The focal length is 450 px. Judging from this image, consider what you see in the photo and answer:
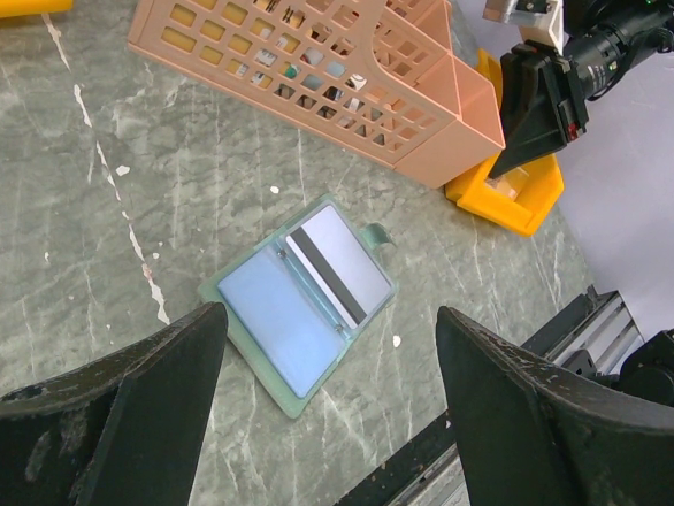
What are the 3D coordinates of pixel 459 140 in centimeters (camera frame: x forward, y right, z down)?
(41.4, 11.2, -10.2)

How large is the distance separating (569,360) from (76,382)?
55.6 cm

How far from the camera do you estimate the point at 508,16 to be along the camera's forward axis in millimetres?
405

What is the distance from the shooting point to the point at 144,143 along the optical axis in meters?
0.303

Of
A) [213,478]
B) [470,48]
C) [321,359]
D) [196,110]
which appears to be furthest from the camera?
[470,48]

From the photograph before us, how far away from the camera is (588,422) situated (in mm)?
65

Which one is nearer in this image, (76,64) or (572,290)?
(76,64)

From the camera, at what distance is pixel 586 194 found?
0.675m

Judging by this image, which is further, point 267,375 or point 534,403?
point 267,375

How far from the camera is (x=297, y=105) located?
37.6 cm

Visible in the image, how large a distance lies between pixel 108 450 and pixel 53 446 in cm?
1.6

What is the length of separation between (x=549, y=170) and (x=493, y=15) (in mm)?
185

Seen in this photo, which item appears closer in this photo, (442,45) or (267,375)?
(267,375)

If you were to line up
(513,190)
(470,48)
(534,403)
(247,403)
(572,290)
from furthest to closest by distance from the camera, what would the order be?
(470,48), (572,290), (513,190), (247,403), (534,403)

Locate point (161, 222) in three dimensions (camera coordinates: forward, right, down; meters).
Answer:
(0.291, -0.114, -0.020)

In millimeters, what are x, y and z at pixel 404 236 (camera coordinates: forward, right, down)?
(431, 64, -16)

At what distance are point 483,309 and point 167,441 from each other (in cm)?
40.9

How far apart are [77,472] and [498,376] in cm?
8.5

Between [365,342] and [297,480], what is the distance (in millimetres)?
115

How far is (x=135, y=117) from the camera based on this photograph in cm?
30.5

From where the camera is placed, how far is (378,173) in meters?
0.441

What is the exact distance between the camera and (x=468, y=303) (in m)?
0.455

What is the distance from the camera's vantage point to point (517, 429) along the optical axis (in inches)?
3.62
